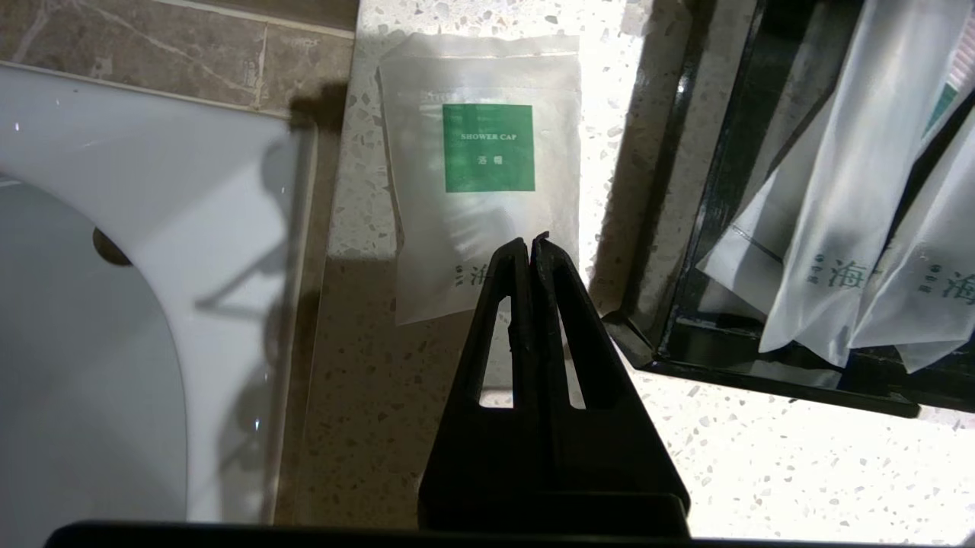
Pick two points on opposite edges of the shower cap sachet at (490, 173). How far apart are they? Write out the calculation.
True size: about 6.4 cm
Edges: (391, 180), (579, 167)
Size in the image = sqrt((579 - 391)^2 + (180 - 167)^2) = 188 px
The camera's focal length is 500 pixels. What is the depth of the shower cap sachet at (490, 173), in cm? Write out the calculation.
Depth = focal length * true size / size in the image = 500 * 6.4 / 188 = 17.0 cm
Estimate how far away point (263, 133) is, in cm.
39.4
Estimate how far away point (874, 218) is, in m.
0.160
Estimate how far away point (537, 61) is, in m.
0.165
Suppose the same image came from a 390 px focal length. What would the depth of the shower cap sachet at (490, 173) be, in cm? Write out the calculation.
Depth = focal length * true size / size in the image = 390 * 6.4 / 188 = 13.3 cm
